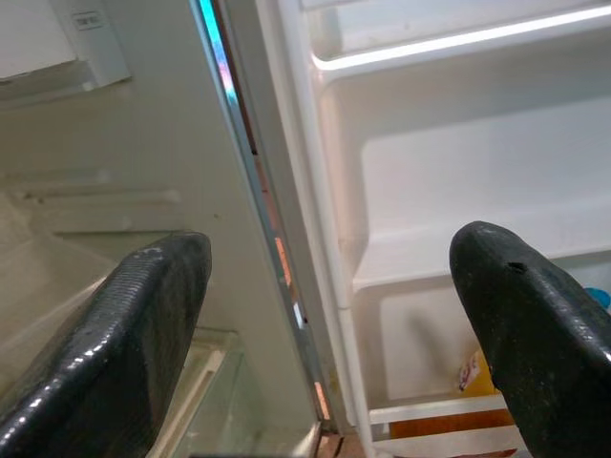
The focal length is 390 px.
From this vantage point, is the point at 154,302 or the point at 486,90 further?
the point at 486,90

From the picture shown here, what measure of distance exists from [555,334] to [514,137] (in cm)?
35.9

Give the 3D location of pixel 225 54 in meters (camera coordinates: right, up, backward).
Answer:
(-0.073, 0.154, -0.346)

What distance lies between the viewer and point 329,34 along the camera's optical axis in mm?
313

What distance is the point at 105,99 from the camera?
396 mm

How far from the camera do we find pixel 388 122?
0.366m

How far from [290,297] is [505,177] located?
0.929 ft

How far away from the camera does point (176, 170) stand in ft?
1.404

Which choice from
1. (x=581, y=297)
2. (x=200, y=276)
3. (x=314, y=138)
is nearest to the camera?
(x=581, y=297)

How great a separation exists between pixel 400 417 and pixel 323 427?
24.8 cm

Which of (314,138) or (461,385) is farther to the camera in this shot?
(461,385)

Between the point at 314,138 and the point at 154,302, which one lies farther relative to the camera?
the point at 314,138

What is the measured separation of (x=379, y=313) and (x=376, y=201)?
17.1 cm

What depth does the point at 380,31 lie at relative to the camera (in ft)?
1.017

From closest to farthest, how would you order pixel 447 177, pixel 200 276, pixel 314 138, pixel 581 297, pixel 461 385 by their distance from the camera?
pixel 581 297 → pixel 200 276 → pixel 314 138 → pixel 447 177 → pixel 461 385

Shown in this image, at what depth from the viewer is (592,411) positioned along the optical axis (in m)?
0.060

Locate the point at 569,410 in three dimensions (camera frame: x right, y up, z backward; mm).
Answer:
(42, -29, -62)

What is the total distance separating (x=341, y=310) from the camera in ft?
1.263

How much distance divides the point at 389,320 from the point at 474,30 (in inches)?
14.03

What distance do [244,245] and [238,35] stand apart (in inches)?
9.23

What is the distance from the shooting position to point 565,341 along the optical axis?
0.061 metres

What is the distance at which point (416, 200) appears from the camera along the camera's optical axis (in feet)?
1.340

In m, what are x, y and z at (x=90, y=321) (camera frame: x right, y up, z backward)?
(-0.034, -0.015, -0.061)
